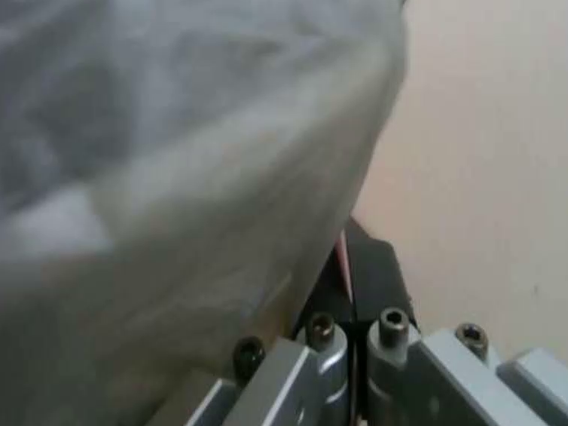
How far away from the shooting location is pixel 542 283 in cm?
48.4

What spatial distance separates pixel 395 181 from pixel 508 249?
19.5 cm

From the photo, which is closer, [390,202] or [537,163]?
[537,163]

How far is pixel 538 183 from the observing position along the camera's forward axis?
50.0cm

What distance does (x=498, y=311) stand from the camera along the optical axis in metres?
0.513

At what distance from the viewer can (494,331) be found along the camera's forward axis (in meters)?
0.512

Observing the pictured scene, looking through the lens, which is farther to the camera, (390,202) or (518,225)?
(390,202)

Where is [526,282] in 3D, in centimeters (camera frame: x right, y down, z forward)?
(34.7, 7.4, 49.6)

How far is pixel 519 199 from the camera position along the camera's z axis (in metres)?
0.513

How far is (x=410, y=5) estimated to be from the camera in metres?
0.651

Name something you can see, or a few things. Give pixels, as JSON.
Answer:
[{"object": "bag", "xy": [140, 114]}]

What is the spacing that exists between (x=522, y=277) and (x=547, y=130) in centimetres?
16.5

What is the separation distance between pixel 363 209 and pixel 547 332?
1.019 ft

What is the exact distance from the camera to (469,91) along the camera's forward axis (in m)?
0.574

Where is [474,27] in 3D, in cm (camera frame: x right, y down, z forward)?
(31.8, -23.3, 58.0)

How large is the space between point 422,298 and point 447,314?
43 millimetres

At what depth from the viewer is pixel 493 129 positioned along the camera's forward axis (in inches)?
21.51

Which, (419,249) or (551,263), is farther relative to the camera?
(419,249)
